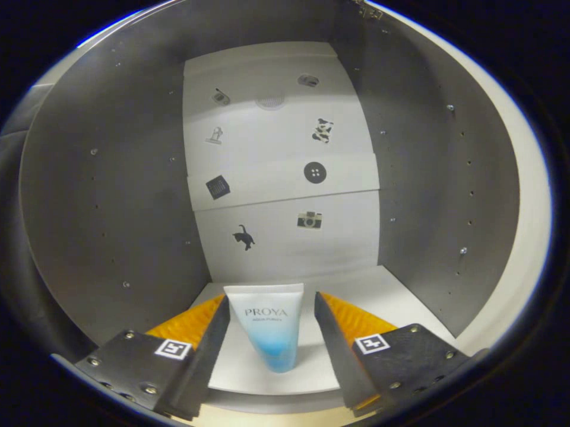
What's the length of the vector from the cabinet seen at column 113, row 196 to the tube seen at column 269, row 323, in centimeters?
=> 21.0 cm
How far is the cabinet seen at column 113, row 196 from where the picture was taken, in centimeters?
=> 14.8 cm
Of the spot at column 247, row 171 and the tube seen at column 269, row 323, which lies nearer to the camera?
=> the tube seen at column 269, row 323
